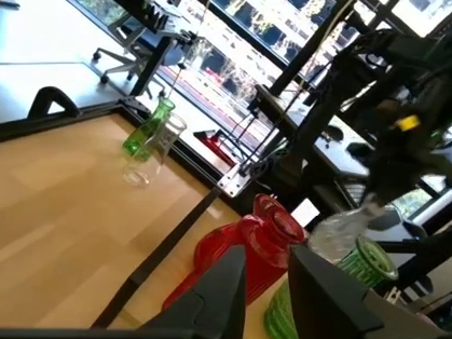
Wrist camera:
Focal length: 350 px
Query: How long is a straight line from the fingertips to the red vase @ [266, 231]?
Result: I estimate 136 mm.
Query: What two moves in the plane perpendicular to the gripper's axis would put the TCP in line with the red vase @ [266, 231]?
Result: It's 13 mm to the right and 50 mm down.
